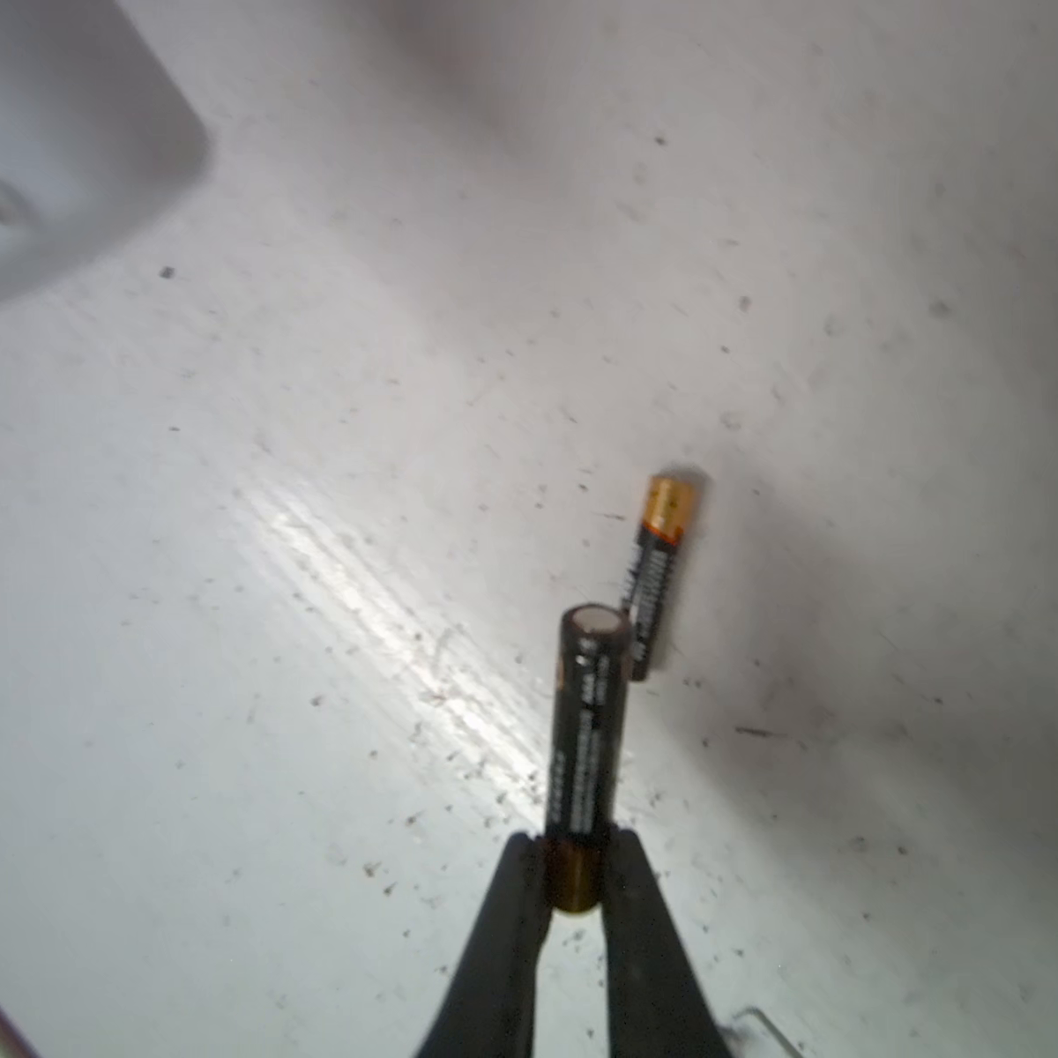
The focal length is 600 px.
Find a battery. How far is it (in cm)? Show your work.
Location: (590, 696)
Edge pixels: (574, 912), (597, 604)
Size in pixels = √((597 - 574)² + (912 - 604)²) = 309 px
True size ≈ 4.3 cm
Depth = focal length × true size / size in pixels = 600 × 4.3 / 309 = 8.3 cm
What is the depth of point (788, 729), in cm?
13.6
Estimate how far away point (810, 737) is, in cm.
13.5
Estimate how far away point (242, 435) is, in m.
0.151
